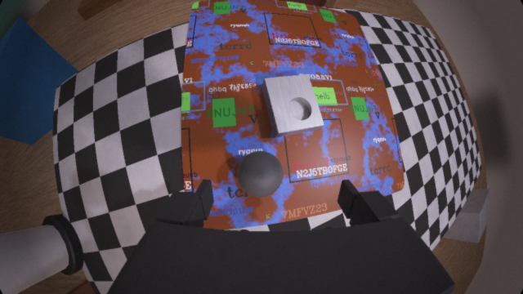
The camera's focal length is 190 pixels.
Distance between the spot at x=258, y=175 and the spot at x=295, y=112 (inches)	3.4
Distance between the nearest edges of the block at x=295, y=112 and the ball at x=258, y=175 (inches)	0.9
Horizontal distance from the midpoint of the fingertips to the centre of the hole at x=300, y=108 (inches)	3.5
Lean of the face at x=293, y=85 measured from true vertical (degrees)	90
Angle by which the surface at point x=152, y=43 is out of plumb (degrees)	90
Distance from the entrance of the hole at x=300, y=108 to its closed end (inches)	0.4
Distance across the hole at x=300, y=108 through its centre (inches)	1.0
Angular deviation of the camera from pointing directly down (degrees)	13
